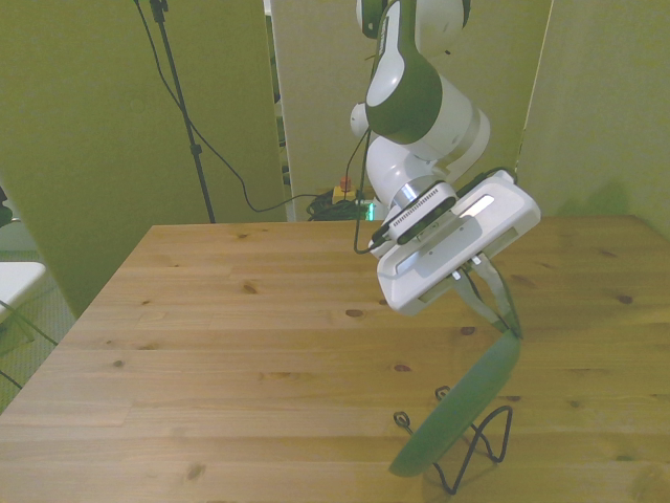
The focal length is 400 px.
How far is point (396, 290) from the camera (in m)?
0.492
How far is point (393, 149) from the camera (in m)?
0.562
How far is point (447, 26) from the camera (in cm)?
58.6
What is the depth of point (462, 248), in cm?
45.6
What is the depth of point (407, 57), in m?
0.457
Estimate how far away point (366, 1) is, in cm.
74.3
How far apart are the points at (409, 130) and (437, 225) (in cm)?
11.7
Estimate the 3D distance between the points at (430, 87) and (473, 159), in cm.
13.0
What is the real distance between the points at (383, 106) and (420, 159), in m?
0.113
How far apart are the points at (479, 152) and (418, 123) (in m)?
0.117
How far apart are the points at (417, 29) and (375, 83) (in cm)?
9.2
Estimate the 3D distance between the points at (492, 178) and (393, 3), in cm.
29.4
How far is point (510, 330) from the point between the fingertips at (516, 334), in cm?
0.7
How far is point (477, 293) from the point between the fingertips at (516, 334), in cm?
5.6
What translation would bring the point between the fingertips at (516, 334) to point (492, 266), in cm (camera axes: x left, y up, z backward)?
0.8, 6.6, -4.0
